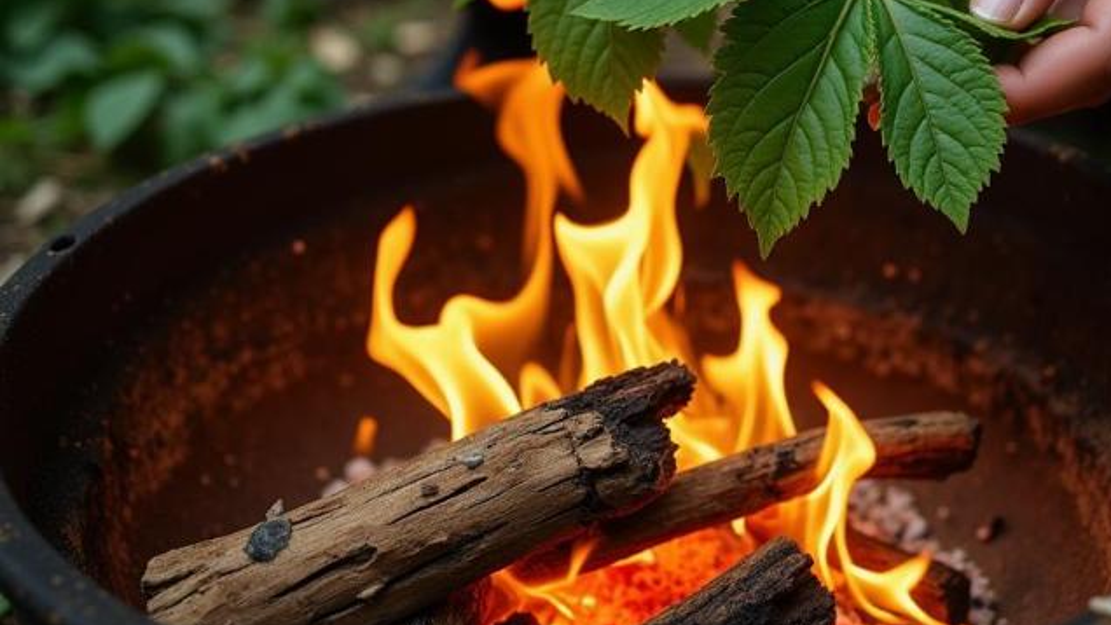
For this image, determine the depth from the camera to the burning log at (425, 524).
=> ~67 centimetres.
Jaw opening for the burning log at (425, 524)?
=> ~4 centimetres.
